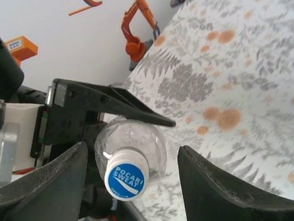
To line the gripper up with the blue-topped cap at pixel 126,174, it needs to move 0.004 m to the left.
